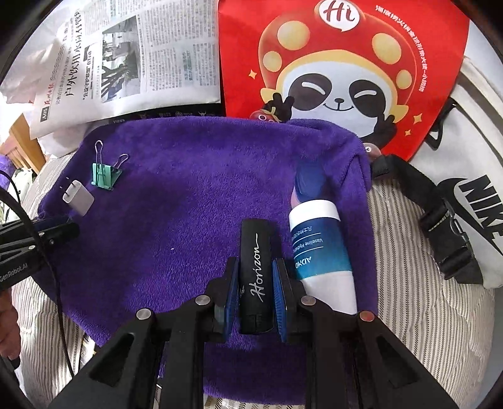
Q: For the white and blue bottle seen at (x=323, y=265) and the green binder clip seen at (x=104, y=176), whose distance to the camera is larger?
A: green binder clip
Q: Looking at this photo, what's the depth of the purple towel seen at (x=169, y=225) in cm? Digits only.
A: 14.8
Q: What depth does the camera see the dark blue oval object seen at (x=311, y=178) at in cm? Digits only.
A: 13.3
